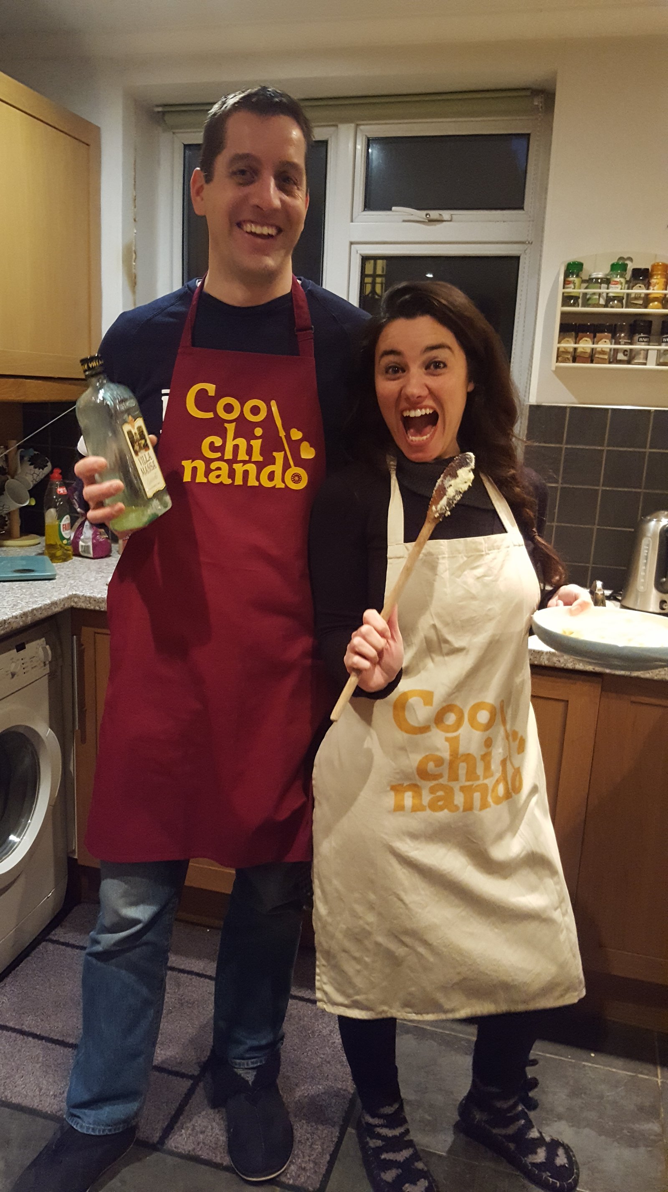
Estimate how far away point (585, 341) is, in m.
2.025
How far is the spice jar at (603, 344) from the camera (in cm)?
201.6
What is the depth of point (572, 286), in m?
2.000
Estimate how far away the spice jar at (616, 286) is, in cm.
197.1
